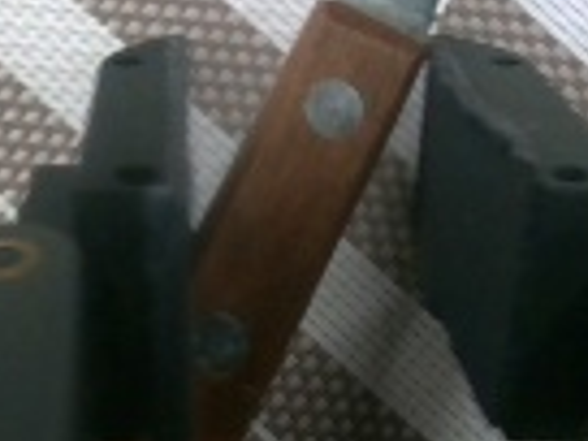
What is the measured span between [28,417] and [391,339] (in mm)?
59

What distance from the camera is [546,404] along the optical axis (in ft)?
0.272

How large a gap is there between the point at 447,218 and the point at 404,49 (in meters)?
0.018

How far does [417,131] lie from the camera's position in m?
0.102

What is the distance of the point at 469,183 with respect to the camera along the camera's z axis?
86 mm

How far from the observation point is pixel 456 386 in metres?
0.110

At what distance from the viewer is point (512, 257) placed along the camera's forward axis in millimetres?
79

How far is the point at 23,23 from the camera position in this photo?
0.106 metres

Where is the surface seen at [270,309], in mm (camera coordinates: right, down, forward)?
(-2, 9, 92)

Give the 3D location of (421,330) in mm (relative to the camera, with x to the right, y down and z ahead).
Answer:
(15, 13, 110)

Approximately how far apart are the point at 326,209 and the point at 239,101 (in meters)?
0.022

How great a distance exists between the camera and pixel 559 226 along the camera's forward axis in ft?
0.249

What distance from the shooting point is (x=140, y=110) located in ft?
0.273

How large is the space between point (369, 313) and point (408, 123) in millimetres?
23

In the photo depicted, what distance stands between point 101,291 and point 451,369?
4.9 centimetres

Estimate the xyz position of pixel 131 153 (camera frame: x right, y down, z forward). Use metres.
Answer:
(-0.013, -0.006, 0.077)

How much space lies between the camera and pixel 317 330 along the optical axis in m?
0.109

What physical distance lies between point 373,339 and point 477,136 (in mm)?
33
